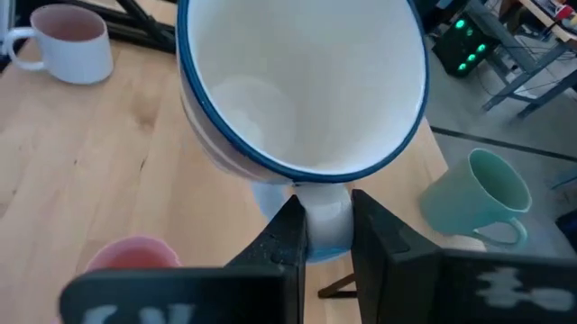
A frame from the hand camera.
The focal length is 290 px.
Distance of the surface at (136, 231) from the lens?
0.40 metres.
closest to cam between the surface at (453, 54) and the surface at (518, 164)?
The surface at (518, 164).
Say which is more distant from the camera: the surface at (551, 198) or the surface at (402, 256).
The surface at (551, 198).
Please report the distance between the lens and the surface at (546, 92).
3.07 metres.
